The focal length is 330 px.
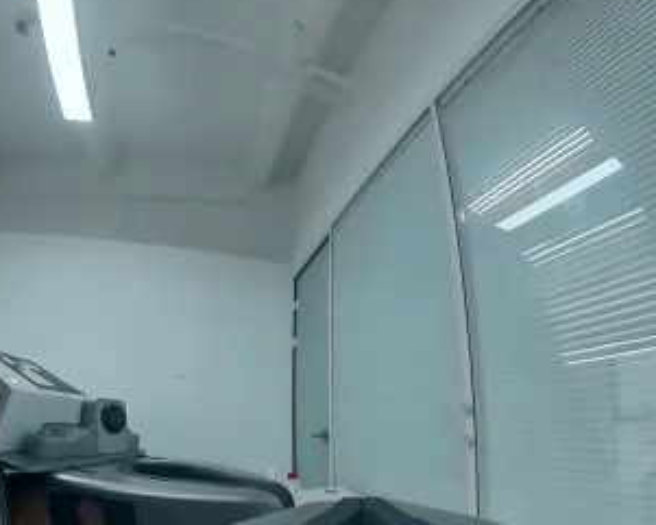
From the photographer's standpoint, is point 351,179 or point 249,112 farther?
point 249,112

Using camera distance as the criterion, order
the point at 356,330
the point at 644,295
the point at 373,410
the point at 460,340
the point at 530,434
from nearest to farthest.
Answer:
1. the point at 644,295
2. the point at 530,434
3. the point at 460,340
4. the point at 373,410
5. the point at 356,330

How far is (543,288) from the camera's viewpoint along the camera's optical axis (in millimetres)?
710

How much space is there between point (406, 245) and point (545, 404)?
0.83 m

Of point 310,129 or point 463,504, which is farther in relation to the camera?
point 310,129

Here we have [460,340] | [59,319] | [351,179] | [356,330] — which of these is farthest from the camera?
[59,319]

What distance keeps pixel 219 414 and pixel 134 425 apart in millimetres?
672

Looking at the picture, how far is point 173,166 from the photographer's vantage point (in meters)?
3.10

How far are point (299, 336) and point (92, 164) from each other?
2570 millimetres

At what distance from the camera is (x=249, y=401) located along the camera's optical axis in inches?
96.88

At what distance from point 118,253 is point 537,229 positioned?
2.98 meters

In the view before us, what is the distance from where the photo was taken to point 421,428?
1004 millimetres

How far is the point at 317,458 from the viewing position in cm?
183.8

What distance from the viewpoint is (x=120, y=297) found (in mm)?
2518

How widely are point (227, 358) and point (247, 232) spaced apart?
45.39 inches

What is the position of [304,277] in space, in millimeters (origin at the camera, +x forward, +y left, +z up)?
(2704, 196, -121)

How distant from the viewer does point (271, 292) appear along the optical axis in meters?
2.87

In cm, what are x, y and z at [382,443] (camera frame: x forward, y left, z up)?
(120.8, -21.9, -74.1)

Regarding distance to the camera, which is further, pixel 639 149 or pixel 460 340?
pixel 460 340

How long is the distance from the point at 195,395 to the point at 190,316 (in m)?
0.64

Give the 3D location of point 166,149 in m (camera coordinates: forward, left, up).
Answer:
(2.971, 1.484, 1.082)

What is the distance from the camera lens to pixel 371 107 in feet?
6.20

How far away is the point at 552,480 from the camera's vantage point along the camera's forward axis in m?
0.54
